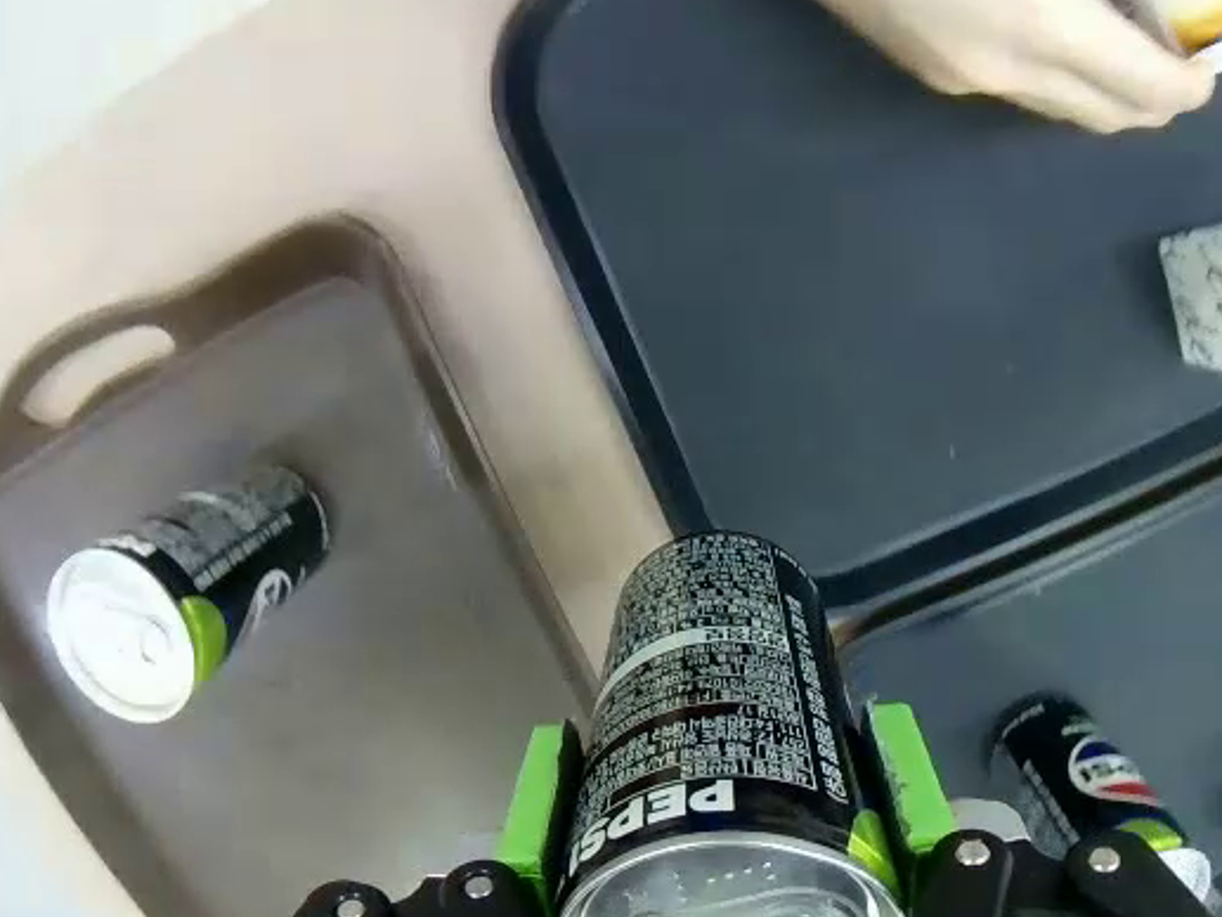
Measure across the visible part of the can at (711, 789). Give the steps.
Physical span ≈ 4.1 cm
Opposite edges: (580, 789), (863, 789)
Span in the image = 863 - 580 = 283 px
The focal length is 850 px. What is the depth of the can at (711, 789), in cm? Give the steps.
Distance from the camera = focal length * physical span / span in the image = 850 * 4.1 / 283 = 12.3 cm
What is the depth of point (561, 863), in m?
0.112
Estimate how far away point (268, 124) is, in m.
0.261
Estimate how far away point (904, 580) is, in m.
0.328
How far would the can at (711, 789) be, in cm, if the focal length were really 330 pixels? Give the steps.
Distance from the camera = focal length * physical span / span in the image = 330 * 4.1 / 283 = 4.8 cm
